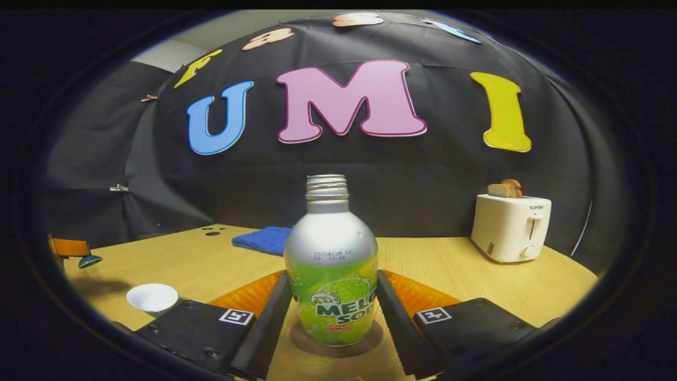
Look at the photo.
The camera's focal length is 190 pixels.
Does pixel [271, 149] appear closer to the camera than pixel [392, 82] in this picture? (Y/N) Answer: N
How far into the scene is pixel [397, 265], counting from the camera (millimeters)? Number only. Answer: 306
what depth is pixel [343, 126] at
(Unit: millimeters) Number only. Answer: 434
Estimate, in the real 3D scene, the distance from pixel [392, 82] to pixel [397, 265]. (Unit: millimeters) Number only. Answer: 487
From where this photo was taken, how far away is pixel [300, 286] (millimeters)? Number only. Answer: 104
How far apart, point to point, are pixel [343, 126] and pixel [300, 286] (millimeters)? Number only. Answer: 416
